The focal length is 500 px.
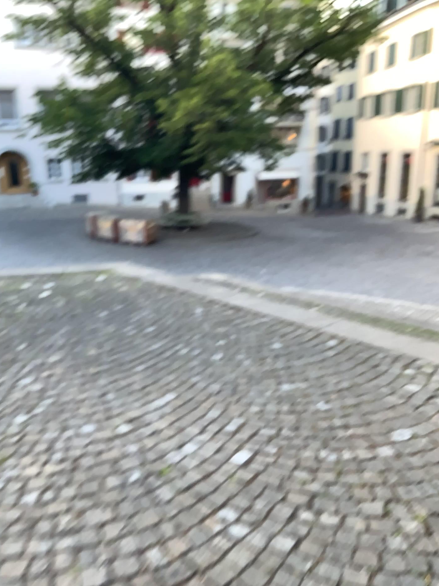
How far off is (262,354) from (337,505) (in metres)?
1.60

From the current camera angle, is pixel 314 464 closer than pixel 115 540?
No

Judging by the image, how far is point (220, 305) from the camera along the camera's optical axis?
180 inches

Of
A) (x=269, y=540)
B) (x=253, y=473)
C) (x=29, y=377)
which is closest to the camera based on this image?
(x=269, y=540)

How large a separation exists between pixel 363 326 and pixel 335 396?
4.08ft

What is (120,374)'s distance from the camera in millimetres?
3189

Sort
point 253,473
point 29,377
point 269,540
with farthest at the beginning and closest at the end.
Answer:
point 29,377 > point 253,473 > point 269,540

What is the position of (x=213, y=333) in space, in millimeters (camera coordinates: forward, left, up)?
(3887, 44, -308)

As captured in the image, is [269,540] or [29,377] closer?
[269,540]

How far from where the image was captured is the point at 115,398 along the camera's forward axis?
9.44 ft

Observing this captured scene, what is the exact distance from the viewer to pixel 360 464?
7.12ft

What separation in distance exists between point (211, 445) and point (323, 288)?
2.56 meters

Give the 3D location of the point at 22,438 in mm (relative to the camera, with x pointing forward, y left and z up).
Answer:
(2500, 973, -716)

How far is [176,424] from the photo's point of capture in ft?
8.43

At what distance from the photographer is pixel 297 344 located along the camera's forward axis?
360 centimetres

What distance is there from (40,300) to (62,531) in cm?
321

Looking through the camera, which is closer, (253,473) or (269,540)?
(269,540)

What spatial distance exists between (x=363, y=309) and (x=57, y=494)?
9.71 feet

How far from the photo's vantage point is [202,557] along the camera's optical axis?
5.42 ft

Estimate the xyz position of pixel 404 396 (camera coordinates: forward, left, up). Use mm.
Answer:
(2790, -1024, -569)

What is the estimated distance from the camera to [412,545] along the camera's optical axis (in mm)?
1705

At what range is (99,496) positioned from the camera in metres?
2.01

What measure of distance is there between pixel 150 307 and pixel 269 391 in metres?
1.91
